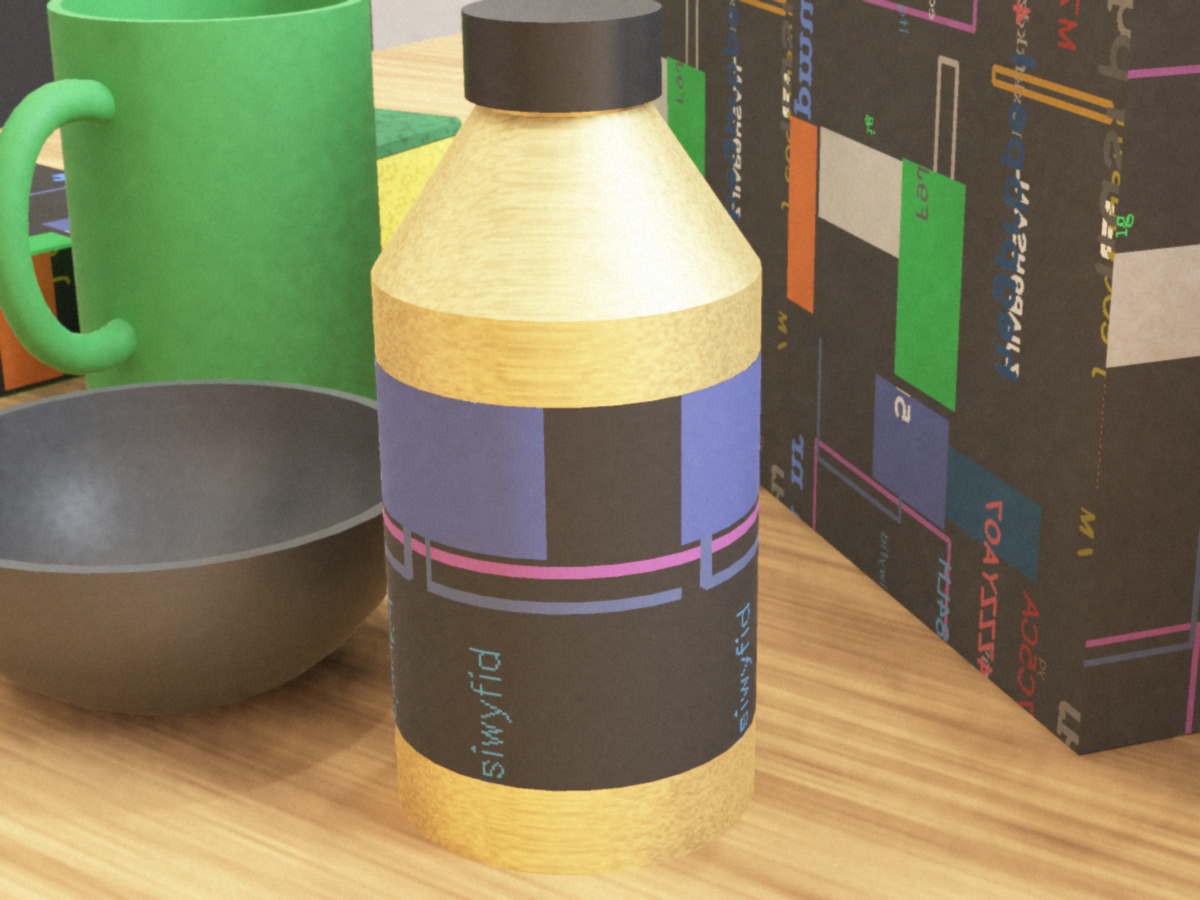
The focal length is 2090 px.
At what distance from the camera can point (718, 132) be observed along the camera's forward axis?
0.482 metres

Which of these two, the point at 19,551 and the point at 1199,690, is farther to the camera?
the point at 19,551

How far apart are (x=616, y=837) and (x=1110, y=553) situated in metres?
0.096

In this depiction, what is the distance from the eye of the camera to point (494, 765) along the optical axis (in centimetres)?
32.4

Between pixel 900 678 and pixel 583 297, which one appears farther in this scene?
pixel 900 678

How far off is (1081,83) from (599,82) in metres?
0.084

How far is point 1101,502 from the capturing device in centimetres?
34.5

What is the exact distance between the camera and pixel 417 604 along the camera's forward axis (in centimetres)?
32.5

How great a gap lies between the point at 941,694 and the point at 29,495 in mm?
185

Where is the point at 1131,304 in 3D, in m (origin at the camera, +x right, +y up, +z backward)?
(0.085, 0.023, -0.335)

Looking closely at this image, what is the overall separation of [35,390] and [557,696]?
288 mm

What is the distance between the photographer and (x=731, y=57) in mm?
469

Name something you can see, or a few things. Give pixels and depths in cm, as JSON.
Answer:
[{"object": "bowl", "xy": [184, 505], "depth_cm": 43.3}]

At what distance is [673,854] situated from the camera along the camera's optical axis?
1.089 feet

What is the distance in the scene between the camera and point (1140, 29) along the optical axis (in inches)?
12.55

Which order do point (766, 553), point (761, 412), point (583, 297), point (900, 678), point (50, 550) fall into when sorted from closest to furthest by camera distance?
point (583, 297) → point (900, 678) → point (50, 550) → point (766, 553) → point (761, 412)

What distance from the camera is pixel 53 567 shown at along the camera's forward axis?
343 millimetres

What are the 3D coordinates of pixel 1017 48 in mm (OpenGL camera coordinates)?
(70, 68, -351)
